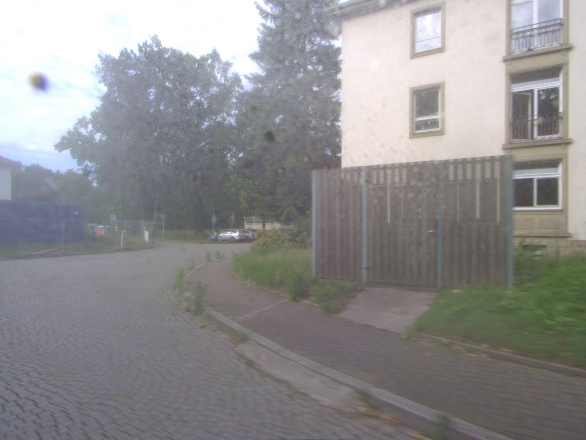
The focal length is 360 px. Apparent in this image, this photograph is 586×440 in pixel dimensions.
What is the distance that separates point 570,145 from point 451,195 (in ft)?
33.7

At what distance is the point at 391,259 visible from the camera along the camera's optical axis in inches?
291

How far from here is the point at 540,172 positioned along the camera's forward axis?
554 inches

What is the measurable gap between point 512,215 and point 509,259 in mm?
777

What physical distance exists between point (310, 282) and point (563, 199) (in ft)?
39.0

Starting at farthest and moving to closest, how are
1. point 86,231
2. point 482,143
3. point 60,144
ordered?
point 60,144 > point 86,231 > point 482,143

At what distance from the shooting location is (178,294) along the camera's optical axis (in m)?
8.85

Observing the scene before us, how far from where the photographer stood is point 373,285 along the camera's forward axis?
25.0ft

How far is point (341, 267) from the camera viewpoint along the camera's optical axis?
796 cm

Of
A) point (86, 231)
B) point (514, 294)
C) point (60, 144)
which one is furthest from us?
point (60, 144)

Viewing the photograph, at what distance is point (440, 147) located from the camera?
623 inches

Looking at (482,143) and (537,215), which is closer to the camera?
(537,215)

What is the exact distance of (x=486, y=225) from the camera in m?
6.53

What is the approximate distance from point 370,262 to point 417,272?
0.99 m

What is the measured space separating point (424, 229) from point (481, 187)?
1275mm

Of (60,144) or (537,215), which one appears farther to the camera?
(60,144)

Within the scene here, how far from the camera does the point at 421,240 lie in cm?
704

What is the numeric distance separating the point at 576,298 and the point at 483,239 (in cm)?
199

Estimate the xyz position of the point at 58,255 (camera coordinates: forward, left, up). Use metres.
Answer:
(20.27, 12.80, -1.87)

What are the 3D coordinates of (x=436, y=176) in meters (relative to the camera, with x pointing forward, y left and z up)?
(6.98, -2.84, 0.82)

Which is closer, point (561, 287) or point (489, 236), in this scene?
point (561, 287)

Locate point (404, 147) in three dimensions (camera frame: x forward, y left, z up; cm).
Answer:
(1667, -523, 324)

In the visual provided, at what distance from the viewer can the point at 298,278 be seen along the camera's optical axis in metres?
7.34
